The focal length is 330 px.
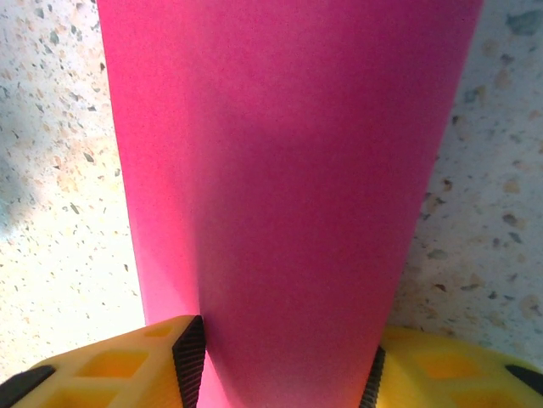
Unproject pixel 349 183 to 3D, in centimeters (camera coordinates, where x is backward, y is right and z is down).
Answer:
(-6.4, 1.5, -0.5)

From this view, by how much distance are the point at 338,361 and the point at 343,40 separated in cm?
6.8

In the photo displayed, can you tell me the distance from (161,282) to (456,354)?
89 millimetres

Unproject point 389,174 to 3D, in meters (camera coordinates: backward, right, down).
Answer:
(-0.061, 0.021, -0.006)

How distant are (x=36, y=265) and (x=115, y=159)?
96 mm

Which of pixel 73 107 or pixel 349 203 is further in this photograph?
pixel 73 107

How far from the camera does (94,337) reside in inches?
6.37

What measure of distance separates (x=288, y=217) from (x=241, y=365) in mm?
52

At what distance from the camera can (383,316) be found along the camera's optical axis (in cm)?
7.3

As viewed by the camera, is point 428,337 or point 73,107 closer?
point 428,337

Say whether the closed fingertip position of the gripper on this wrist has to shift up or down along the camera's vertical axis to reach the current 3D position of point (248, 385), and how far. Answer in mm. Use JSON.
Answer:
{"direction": "down", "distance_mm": 18}

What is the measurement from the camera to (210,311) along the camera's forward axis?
0.317 ft

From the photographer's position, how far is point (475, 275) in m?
0.069

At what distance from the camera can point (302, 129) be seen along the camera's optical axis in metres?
0.064

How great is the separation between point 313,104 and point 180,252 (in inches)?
2.38

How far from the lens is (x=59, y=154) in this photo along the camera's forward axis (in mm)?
115

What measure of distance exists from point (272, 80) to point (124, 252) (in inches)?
3.52

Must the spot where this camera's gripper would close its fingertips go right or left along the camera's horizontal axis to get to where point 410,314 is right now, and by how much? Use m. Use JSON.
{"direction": "right", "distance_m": 0.032}

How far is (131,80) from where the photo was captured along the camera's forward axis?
8.5 cm

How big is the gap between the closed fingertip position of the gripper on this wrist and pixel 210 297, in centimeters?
2.1

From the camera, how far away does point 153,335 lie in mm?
76

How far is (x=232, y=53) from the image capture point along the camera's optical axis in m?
0.065

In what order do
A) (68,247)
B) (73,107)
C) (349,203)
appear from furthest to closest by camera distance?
(68,247), (73,107), (349,203)

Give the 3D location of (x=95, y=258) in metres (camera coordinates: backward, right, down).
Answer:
(-0.132, -0.071, 0.020)

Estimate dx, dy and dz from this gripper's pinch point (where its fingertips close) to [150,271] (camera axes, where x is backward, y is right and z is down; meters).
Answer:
(-0.022, -0.044, -0.012)

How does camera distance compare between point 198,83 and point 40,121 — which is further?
point 40,121

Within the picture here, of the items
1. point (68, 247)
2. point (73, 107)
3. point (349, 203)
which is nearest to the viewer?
point (349, 203)
